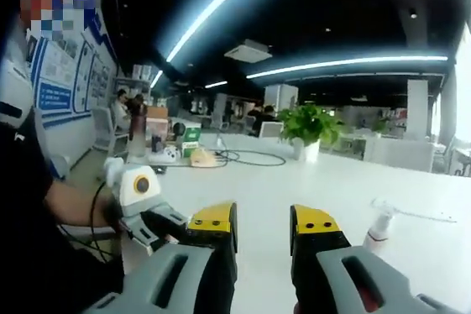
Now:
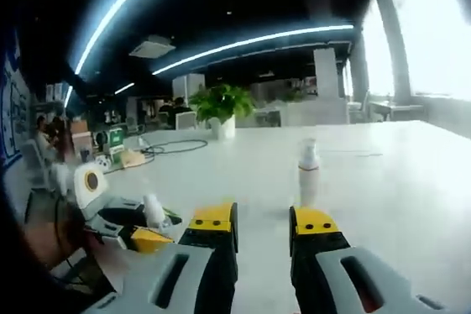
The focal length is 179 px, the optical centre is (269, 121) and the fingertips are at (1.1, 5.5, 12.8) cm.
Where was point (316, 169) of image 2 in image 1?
[388, 238]
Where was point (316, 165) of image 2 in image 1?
[388, 235]
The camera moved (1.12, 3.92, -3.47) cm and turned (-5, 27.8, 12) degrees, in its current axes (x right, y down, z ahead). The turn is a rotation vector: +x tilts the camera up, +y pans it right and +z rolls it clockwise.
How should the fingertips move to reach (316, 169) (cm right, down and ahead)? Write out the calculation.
Same point in image 1: (388, 238)
Lens distortion: too large to triangulate
Estimated depth ≈ 26.4 cm
Right of the camera ≈ 7.3 cm
Down from the camera ≈ 7.4 cm
From the fingertips = (right, down, depth) - fingertips = (7.3, 7.4, 26.4) - (1.1, 5.5, 12.8) = (6.2, 1.9, 13.6) cm
Between the fingers? no
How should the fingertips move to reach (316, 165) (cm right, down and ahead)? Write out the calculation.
Same point in image 1: (388, 235)
Lens distortion: too large to triangulate
Estimated depth ≈ 26.4 cm
Right of the camera ≈ 7.3 cm
Down from the camera ≈ 6.9 cm
From the fingertips = (right, down, depth) - fingertips = (7.3, 6.9, 26.4) - (1.1, 5.5, 12.8) = (6.2, 1.4, 13.6) cm
Between the fingers? no
